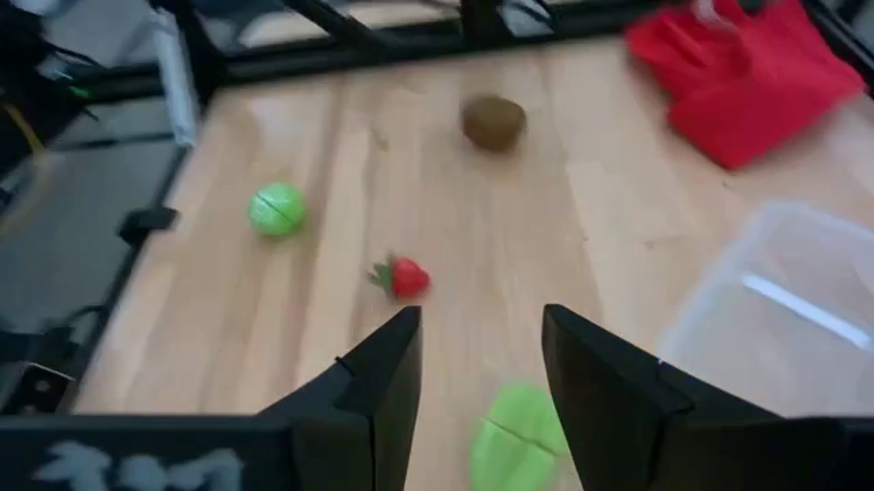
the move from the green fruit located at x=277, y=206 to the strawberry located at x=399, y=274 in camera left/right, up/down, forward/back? Right by 11.3 centimeters; down by 5.8 centimeters; back by 4.9 centimeters
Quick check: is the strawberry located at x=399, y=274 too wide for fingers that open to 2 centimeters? Yes
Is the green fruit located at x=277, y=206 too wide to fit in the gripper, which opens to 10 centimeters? No
